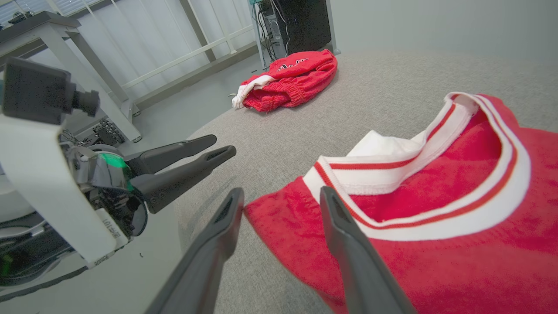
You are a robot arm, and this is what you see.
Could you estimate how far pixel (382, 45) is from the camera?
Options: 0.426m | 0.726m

0.726m

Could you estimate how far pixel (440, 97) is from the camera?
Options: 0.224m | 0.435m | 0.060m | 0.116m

0.224m

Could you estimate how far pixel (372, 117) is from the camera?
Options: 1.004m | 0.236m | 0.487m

0.236m

